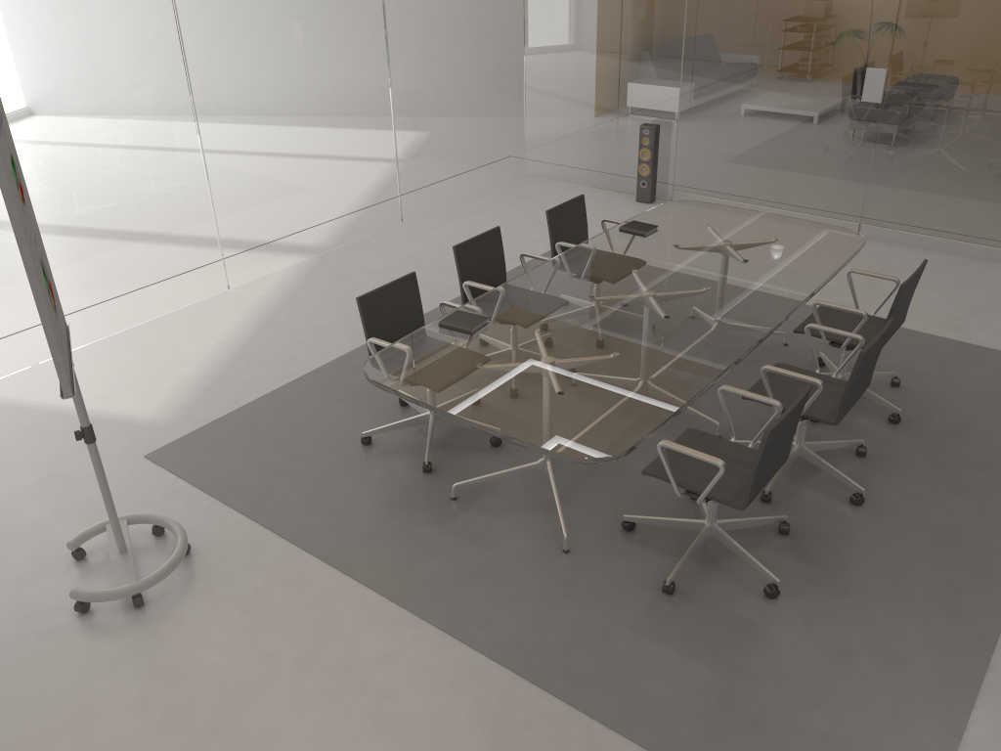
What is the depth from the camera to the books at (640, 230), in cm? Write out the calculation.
Edges: (620, 225), (655, 232)
Physical size across the line of sight ≈ 21.6 cm
Size in the image = √((655 - 620)² + (232 - 225)²) = 36 px
Focal length ≈ 870 px
Depth = focal length · physical size / size in the image = 870 · 21.6 / 36 = 522.0 cm
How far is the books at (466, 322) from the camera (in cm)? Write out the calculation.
Edges: (442, 317), (484, 326)
Physical size across the line of sight ≈ 20.2 cm
Size in the image = √((484 - 442)² + (326 - 317)²) = 43 px
Depth = focal length · physical size / size in the image = 870 · 20.2 / 43 = 408.7 cm
